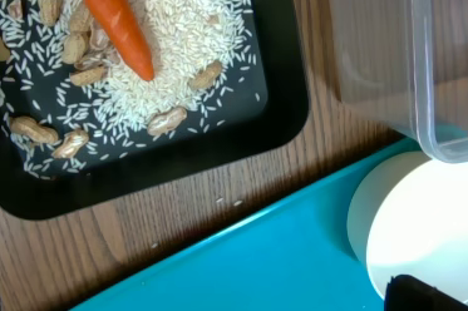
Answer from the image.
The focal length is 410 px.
**hmm, the black tray near (35, 200)... left of my hand or right?**
Left.

**hmm, the teal tray near (261, 297)... left of my hand or right?**
Right.

**Along the approach direction, how far is the black tray near (35, 200) past the fingertips?**
0.133 meters.

**Measured only along the gripper's pointing direction, how far away from the fingertips is the teal tray near (261, 297)?**
0.160 meters.

